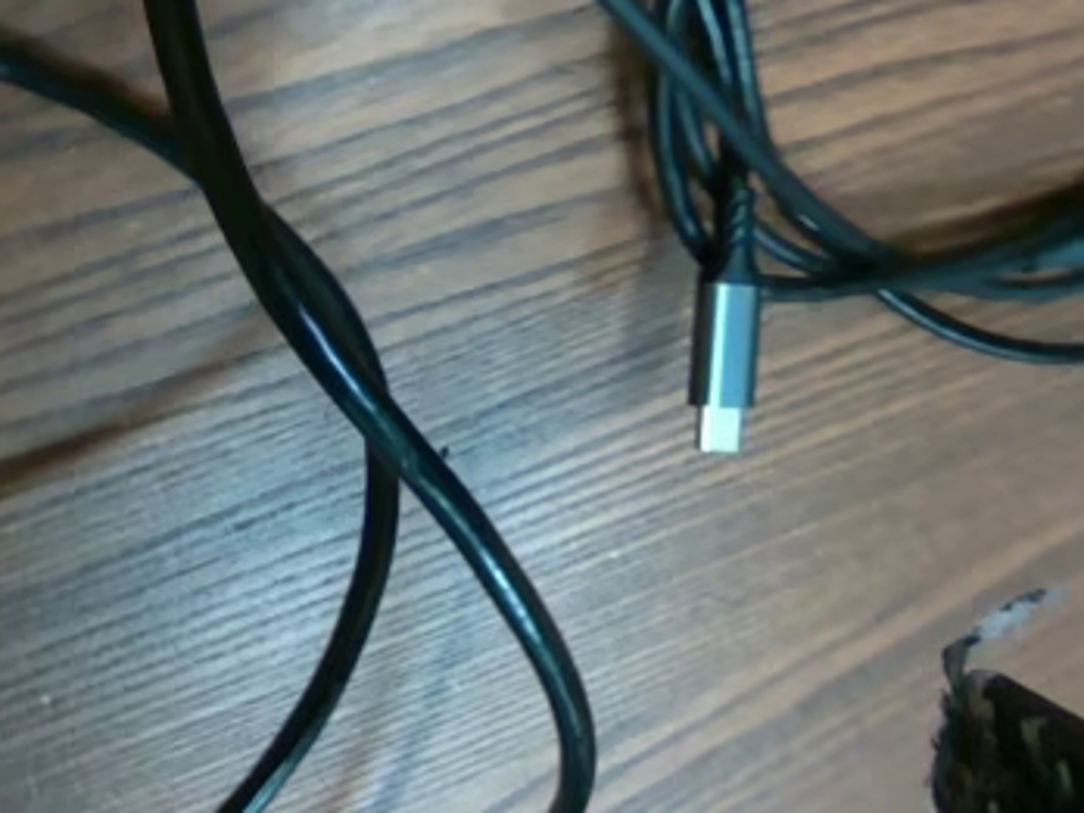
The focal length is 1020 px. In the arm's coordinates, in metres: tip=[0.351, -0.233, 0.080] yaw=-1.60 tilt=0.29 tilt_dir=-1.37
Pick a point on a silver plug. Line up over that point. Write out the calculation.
Silver plug: at (724, 369)
Where the gripper would land: (327, 360)
Error right in the picture ≈ 0.063 m
Error up in the picture ≈ 0.001 m
Picture right, in the arm's axes = (cos(yaw), sin(yaw)) = (cos(-1.60), sin(-1.60)) = (-0.029, -1.000)
Picture up, in the arm's axes = (-sin(yaw), cos(yaw)) = (1.000, -0.029)
Move = error right × picture right + error up × picture up = 0.063 × (-0.029, -1.000) + 0.001 × (1.000, -0.029) = (-0.001, -0.063) m
Target = tip + move = (0.351, -0.233) + (-0.001, -0.063) = (0.350, -0.296) m
Length of the move = √((-0.001)² + (-0.063)²) = 0.063 m
Lined up before the move (within 0.02 m)? 0.063 ≥ 0.02, so no
